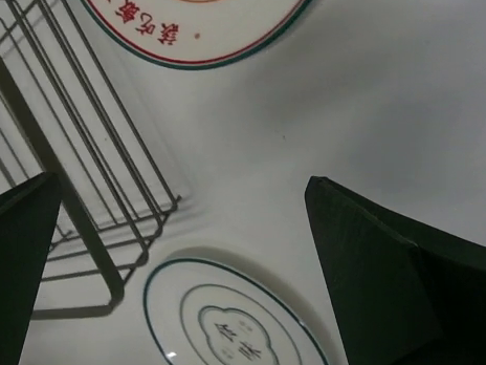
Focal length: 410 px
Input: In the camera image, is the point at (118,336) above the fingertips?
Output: No.
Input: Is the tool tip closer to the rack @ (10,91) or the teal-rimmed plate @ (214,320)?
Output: That's the rack.
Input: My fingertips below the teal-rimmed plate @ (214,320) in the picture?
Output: No.
